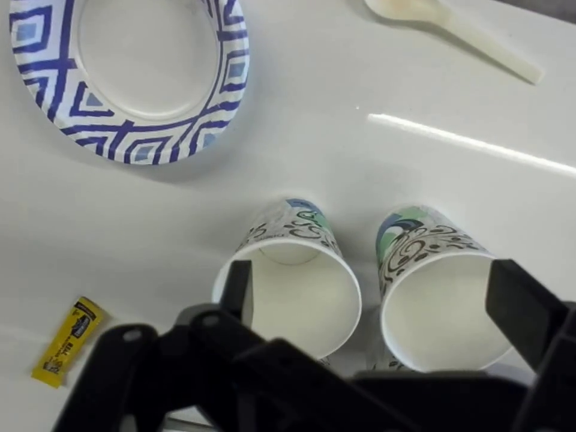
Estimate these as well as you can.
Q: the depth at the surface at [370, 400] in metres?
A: The camera depth at the surface at [370, 400] is 0.077 m.
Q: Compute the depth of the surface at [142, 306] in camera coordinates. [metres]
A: The surface at [142, 306] appears at a camera distance of 0.397 m.
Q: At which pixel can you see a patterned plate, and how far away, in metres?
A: [143, 141], 0.314 m
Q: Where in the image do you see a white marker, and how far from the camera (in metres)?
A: I can't see the white marker here.
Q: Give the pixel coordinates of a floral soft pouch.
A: I can't spot any floral soft pouch.
